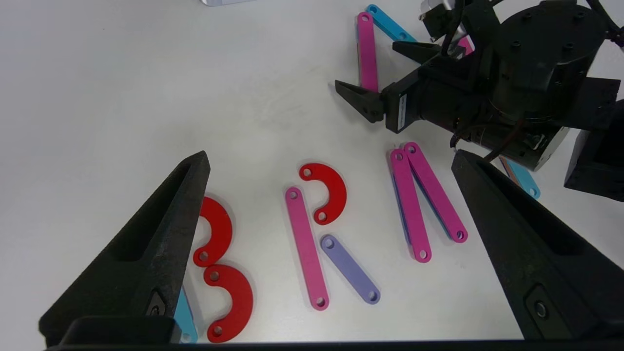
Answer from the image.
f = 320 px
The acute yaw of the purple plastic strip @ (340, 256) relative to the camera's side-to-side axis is 50 degrees.
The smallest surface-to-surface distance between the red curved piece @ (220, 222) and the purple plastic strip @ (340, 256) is 9.2 cm.
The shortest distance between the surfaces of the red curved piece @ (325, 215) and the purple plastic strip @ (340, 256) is 1.2 cm.
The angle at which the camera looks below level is 73 degrees.
